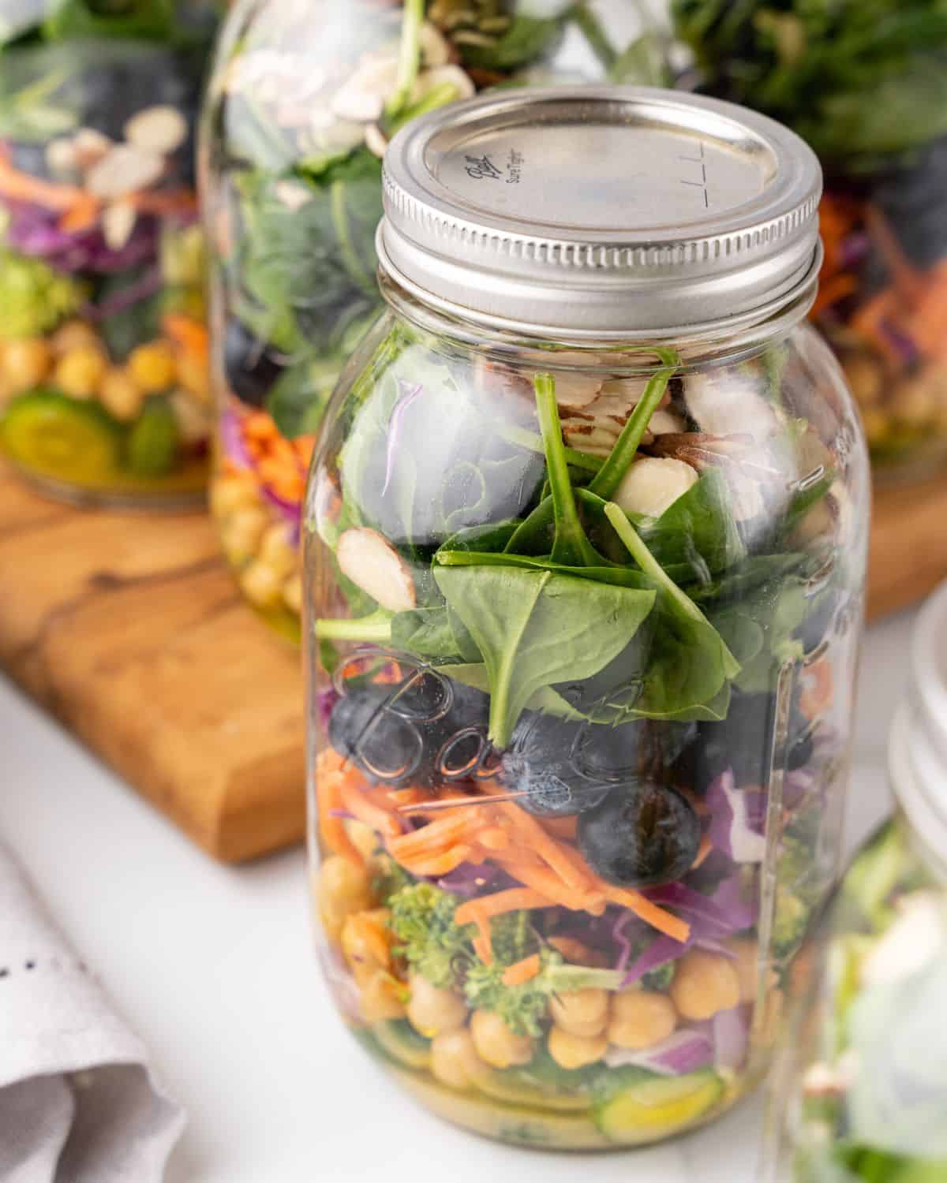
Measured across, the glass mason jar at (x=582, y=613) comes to 93 mm.
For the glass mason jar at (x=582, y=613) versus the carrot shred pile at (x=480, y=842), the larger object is the glass mason jar.
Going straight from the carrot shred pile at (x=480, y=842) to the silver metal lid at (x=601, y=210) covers 109 mm.
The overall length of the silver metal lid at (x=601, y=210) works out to 70 mm.
